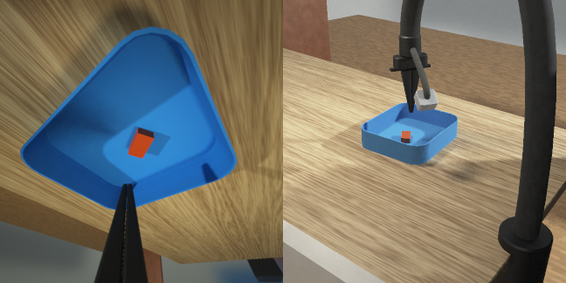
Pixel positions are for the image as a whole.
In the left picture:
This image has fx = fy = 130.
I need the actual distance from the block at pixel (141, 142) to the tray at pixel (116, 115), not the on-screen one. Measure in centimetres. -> Roughly 4.6 centimetres
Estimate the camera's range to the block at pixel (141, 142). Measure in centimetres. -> Roughly 16.4 centimetres
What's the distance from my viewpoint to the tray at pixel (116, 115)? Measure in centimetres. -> Roughly 15.5 centimetres
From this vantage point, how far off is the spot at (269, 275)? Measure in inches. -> Roughly 36.6 inches
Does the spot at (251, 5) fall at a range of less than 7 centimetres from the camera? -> No
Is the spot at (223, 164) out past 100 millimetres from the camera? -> Yes
